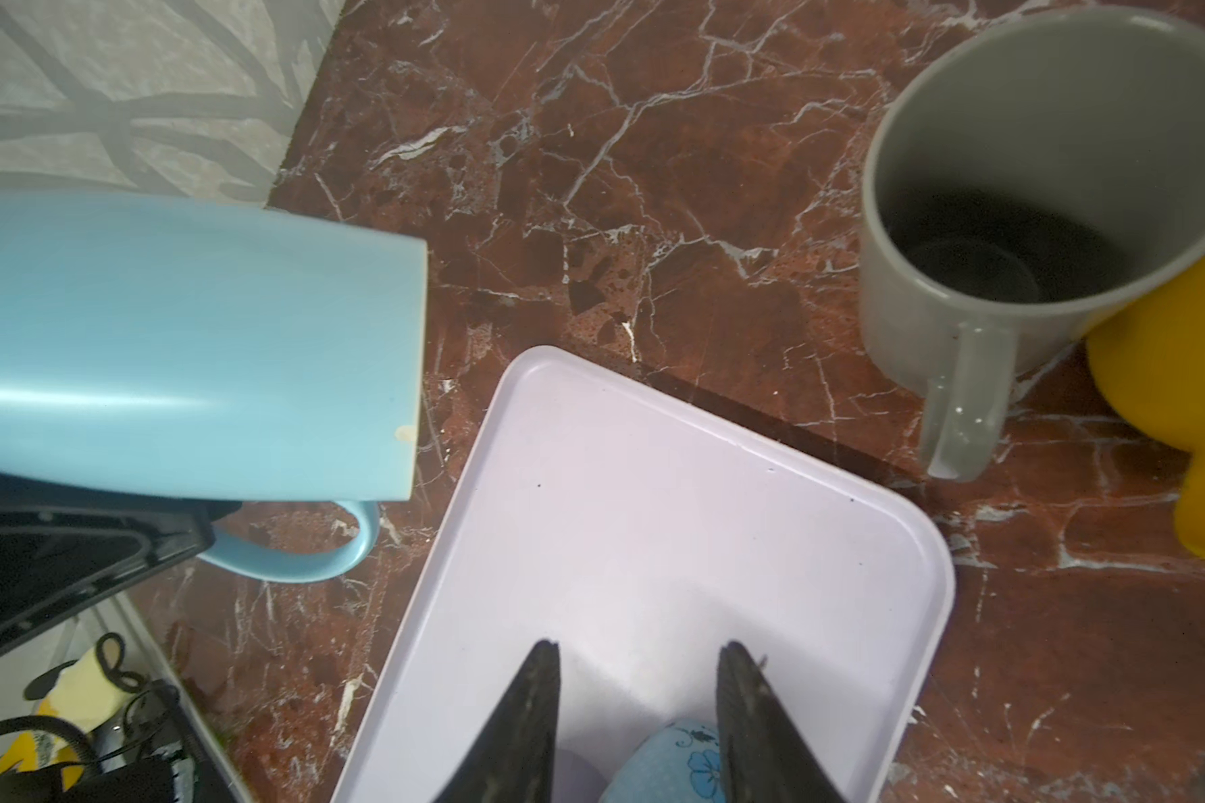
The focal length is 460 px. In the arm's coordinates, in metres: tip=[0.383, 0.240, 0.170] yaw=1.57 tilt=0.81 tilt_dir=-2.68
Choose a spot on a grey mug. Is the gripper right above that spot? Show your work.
Grey mug: pixel (1052, 169)
Spot straight below the gripper: (757, 577)
Gap right in the picture ≈ 0.122 m
Gap up in the picture ≈ 0.138 m
Picture right, in the arm's axes = (cos(yaw), sin(yaw)) = (cos(1.57), sin(1.57)) = (0.001, 1.000)
Picture up, in the arm's axes = (-sin(yaw), cos(yaw)) = (-1.000, 0.001)
Move = gap right × picture right + gap up × picture up = 0.122 × (0.001, 1.000) + 0.138 × (-1.000, 0.001) = (-0.138, 0.122) m
New position = tip + move = (0.383, 0.240) + (-0.138, 0.122) = (0.245, 0.362) m
Length of the move = √((-0.138)² + 0.122²) = 0.184 m
Lined up (within 0.02 m)? 0.184 ≥ 0.02, so no
